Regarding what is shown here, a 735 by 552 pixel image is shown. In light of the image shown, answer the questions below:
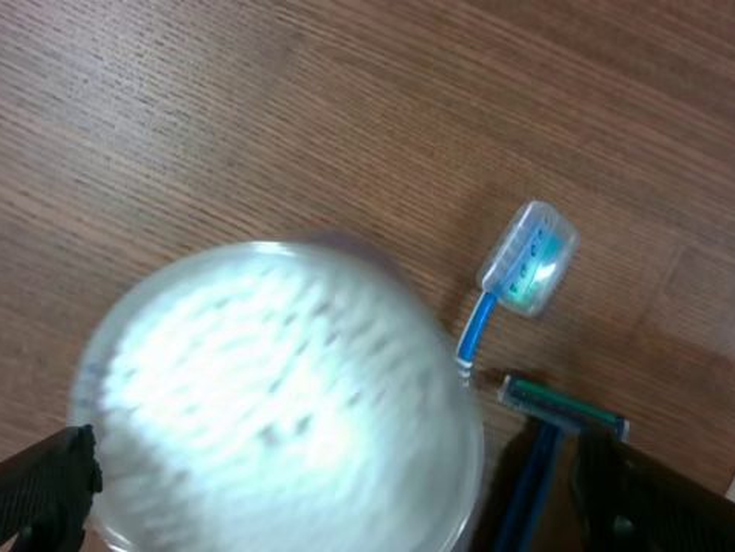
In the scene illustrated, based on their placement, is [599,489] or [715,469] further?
[715,469]

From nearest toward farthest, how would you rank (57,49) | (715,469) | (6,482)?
(6,482) → (57,49) → (715,469)

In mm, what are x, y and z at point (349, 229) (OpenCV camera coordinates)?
(-7, -17, 180)

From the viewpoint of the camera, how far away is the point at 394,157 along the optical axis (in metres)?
0.179

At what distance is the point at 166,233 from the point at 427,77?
0.354 feet

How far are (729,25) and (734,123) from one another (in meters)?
0.036

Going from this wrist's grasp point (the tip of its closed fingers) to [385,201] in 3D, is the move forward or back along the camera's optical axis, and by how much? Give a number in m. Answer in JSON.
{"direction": "forward", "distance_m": 0.086}

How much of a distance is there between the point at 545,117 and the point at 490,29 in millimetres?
37

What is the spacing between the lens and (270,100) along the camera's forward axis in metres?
0.171

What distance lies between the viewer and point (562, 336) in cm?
19.6

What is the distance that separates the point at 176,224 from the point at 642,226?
0.569 feet

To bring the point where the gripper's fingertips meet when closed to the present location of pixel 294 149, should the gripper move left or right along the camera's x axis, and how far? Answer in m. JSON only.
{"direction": "left", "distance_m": 0.019}

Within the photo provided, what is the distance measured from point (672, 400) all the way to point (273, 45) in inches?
8.07

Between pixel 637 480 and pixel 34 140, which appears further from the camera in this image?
pixel 34 140

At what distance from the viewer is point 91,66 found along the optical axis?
0.162 metres

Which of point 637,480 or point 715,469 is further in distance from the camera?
point 715,469

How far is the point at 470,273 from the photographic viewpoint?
0.188 meters

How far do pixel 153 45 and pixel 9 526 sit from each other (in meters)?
0.151

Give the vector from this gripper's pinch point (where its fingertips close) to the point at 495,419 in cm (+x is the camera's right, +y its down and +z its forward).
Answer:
(5.6, 2.2, 10.1)

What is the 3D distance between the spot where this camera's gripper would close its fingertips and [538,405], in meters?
0.113

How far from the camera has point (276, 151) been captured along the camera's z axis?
0.174m

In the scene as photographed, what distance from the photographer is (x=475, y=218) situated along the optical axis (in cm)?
18.6

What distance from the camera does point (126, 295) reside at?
0.560ft

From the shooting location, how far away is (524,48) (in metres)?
0.181

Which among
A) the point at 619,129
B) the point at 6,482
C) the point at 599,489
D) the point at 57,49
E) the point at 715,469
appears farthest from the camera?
the point at 715,469

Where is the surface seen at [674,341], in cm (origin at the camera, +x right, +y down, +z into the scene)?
(12.1, 2.6, 20.2)

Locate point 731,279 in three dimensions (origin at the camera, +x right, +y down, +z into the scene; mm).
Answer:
(143, 1, 203)
